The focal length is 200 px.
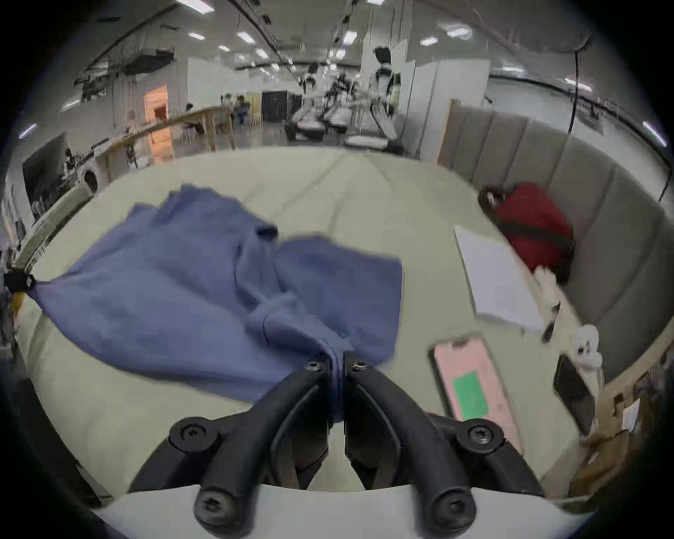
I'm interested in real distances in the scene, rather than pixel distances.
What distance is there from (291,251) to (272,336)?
0.12 metres

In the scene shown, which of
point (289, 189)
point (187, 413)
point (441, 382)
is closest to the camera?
point (187, 413)

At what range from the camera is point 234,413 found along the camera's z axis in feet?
0.35

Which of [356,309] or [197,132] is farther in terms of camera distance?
[197,132]

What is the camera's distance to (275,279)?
204 millimetres

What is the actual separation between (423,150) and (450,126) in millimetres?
2274

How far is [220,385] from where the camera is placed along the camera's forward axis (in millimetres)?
119

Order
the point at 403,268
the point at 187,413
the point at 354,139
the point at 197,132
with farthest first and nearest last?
the point at 197,132
the point at 354,139
the point at 403,268
the point at 187,413

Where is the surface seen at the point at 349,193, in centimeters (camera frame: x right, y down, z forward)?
(2.7, -16.5, 41.1)

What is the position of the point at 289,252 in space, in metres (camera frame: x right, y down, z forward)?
(-0.055, -0.020, 0.227)

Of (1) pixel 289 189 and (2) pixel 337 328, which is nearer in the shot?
(2) pixel 337 328

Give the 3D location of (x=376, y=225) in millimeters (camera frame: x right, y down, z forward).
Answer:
(67, -74, 325)

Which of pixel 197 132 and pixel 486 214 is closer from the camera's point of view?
pixel 486 214

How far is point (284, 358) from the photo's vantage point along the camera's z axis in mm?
137

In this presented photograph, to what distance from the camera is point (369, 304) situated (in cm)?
18.6

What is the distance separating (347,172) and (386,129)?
1.97m

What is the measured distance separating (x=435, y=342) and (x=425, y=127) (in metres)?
3.27

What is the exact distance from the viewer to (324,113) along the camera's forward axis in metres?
3.55

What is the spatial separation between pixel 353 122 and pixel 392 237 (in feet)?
13.62

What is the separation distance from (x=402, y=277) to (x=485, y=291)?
0.423 ft

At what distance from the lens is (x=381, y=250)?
277mm

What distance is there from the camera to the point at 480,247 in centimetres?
31.1

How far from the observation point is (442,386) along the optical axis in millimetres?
147
